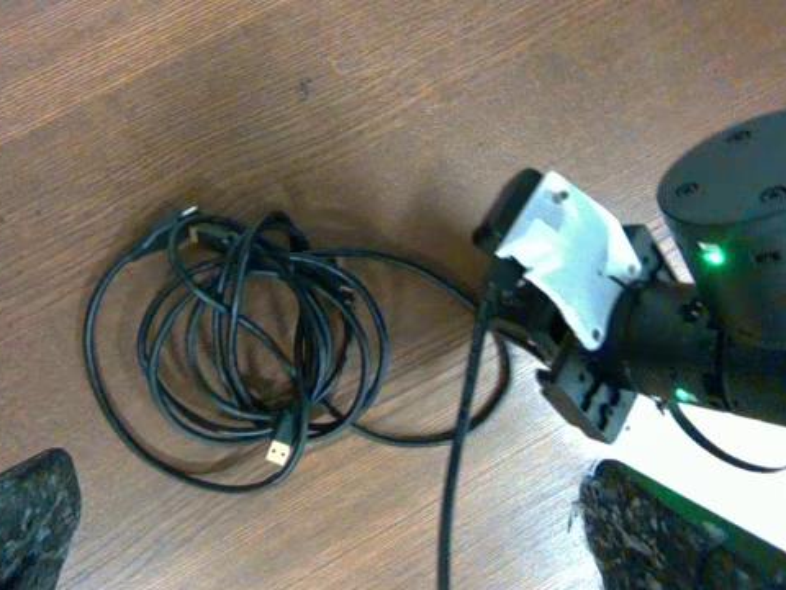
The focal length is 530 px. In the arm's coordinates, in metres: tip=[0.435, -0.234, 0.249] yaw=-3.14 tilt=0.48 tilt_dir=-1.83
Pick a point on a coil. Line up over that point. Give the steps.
Coil: pixel (234, 354)
Spot straight below the gripper: (290, 348)
Offset right in the image ≈ -0.035 m
Offset up in the image ≈ -0.002 m
Image right, in the arm's axes = (cos(yaw), sin(yaw)) = (cos(-3.14), sin(-3.14)) = (-1.000, -0.002)
Image up, in the arm's axes = (-sin(yaw), cos(yaw)) = (0.002, -1.000)
Move = offset right × image right + offset up × image up = -0.035 × (-1.000, -0.002) + (-0.002) × (0.002, -1.000) = (0.035, 0.002) m
Target = tip + move = (0.435, -0.234) + (0.035, 0.002) = (0.470, -0.232) m
Distance to move = √(0.035² + 0.002²) = 0.035 m
Lined up before the move (within 0.02 m)? 0.035 ≥ 0.02, so no
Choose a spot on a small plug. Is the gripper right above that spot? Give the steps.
Small plug: pixel (282, 446)
Spot straight below the gripper: (290, 348)
Offset right in the image ≈ -0.005 m
Offset up in the image ≈ -0.061 m
Image right, in the arm's axes = (cos(yaw), sin(yaw)) = (cos(-3.14), sin(-3.14)) = (-1.000, -0.002)
Image up, in the arm's axes = (-sin(yaw), cos(yaw)) = (0.002, -1.000)
Move = offset right × image right + offset up × image up = -0.005 × (-1.000, -0.002) + (-0.061) × (0.002, -1.000) = (0.005, 0.061) m
Target = tip + move = (0.435, -0.234) + (0.005, 0.061) = (0.440, -0.173) m
Distance to move = √(0.005² + 0.061²) = 0.061 m
Lined up (within 0.02 m)? 0.061 ≥ 0.02, so no
